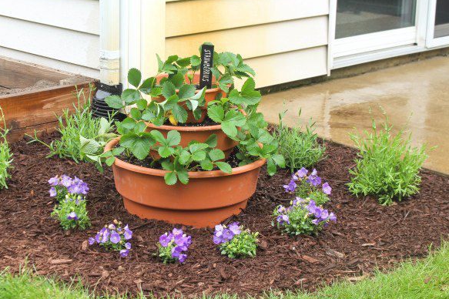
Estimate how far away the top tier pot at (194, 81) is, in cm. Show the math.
Opposite edges: (151, 97), (218, 96)
Actual size ≈ 32.9 cm
Apparent size = √((218 - 151)² + (97 - 96)²) = 67 px
Focal length ≈ 1170 px
Distance = focal length · actual size / apparent size = 1170 · 32.9 / 67 = 574.5 cm
